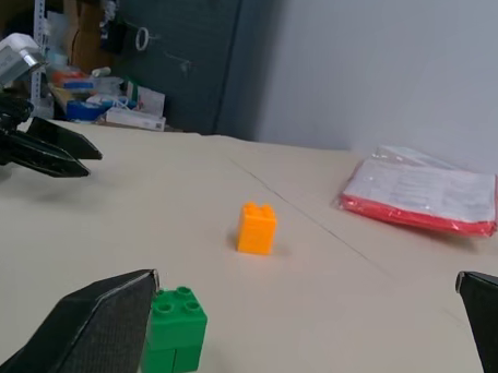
A guess about which side of the orange-yellow cube near (x=258, y=220) the green brick near (x=179, y=320) is on turned out incorrect. Which side was guessed, left or right?
right

On a mirror-reversed display of this view, which side of the green brick near (x=179, y=320) would the orange-yellow cube near (x=258, y=220) show up on, right or left?
left

If a torch held at the camera lights two identical objects, which ends up lit more strongly, the orange-yellow cube near (x=258, y=220) or the green brick near (x=179, y=320)?
the green brick

